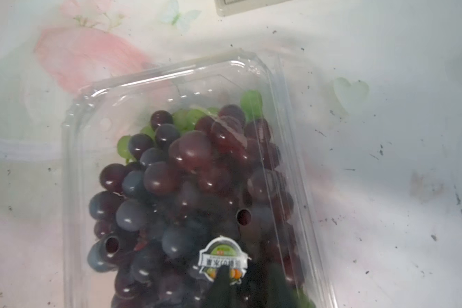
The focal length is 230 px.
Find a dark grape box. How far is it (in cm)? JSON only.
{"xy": [186, 191], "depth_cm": 14.0}
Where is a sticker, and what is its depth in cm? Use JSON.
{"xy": [211, 260], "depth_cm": 11.4}
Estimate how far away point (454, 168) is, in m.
0.206
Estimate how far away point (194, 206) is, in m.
0.136
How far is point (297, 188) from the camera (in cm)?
21.1
